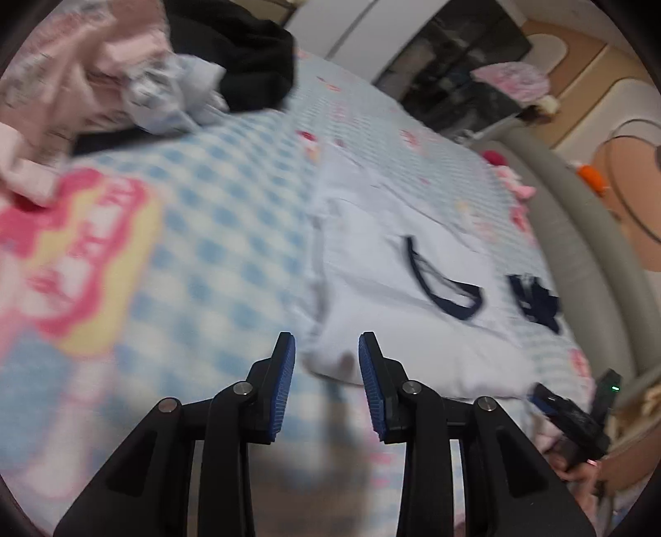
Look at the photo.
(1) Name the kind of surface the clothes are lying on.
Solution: A bed with a patterned cover
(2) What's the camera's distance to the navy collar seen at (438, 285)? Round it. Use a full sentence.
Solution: The camera depth at the navy collar seen at (438, 285) is 11 inches.
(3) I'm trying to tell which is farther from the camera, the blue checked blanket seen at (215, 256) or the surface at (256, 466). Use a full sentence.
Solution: Between the blue checked blanket seen at (215, 256) and the surface at (256, 466), the object deeper in the scene is the blue checked blanket seen at (215, 256).
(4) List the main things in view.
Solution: White shirt, checked bed cover, pile of clothes, grey headboard, small dark cloth, two grippers
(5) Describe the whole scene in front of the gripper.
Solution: A white shirt with a dark collar lies on a bed covered in blue and white checks with pink cartoon prints. More clothes are piled at the upper left, and a padded grey headboard runs along the right side. A second gripper reaches in from the right, near a small dark piece of fabric.
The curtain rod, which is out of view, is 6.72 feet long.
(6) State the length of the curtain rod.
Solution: 6.72 feet
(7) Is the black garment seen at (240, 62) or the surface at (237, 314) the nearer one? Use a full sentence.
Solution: Between the black garment seen at (240, 62) and the surface at (237, 314), the one more in the foreground is the surface at (237, 314).
